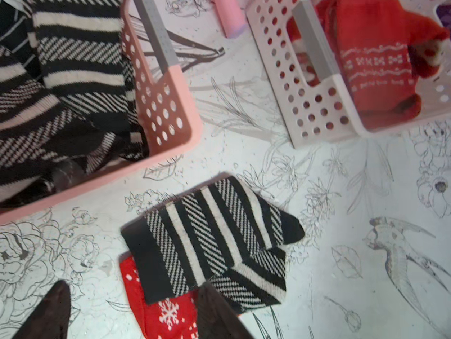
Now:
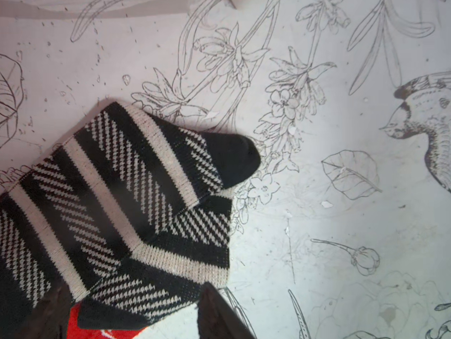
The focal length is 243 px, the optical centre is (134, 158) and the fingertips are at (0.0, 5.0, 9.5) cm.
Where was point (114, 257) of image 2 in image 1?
[225, 264]
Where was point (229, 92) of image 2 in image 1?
[286, 191]
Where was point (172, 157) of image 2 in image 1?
[260, 216]
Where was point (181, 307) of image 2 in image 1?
[261, 306]
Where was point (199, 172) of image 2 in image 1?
[272, 229]
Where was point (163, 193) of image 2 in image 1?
[255, 235]
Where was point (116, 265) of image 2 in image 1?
[224, 269]
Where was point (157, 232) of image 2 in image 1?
[250, 255]
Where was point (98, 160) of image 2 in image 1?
[220, 205]
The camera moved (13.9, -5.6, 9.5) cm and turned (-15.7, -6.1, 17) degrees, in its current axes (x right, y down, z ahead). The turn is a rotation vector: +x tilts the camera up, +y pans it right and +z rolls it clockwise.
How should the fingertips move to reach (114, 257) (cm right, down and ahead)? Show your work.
Same point in image 1: (225, 264)
Lens distortion: small
Corrected for the turn = (225, 264) rotated by (15.7, 6.1, -17) degrees = (266, 162)
Disparity in x = 266 - 114 = 152 px
Pixels from centre = 266 - 134 = 132 px
Depth = (focal length · move right - pixels from centre · move ahead) / disparity = (243 · 13.9 - 132 · 9.5) / 152 = (3377.7 - 1254) / 152 = 2123.7 / 152 = 14.0 cm
Right of the camera ≈ -1.1 cm
Down from the camera ≈ 5.4 cm
Offset = (right, down, depth) - fingertips = (-1.1, 5.4, 14.0) - (0.0, 5.0, 9.5) = (-1.1, 0.4, 4.5) cm
Is that point where the fingertips would close? no
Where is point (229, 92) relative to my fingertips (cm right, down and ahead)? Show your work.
Same point in image 1: (286, 191)
Lens distortion: small
Corrected for the turn = (286, 191) rotated by (15.7, 6.1, -17) degrees = (322, 70)
Disparity in x = 322 - 229 = 93 px
Pixels from centre = 322 - 134 = 188 px
Depth = (focal length · move right - pixels from centre · move ahead) / disparity = (243 · 13.9 - 188 · 9.5) / 93 = (3377.7 - 1786) / 93 = 1591.7 / 93 = 17.1 cm
Right of the camera ≈ 6.7 cm
Down from the camera ≈ -4.3 cm
Offset = (right, down, depth) - fingertips = (6.7, -4.3, 17.1) - (0.0, 5.0, 9.5) = (6.7, -9.3, 7.6) cm
Is that point where the fingertips would close? no
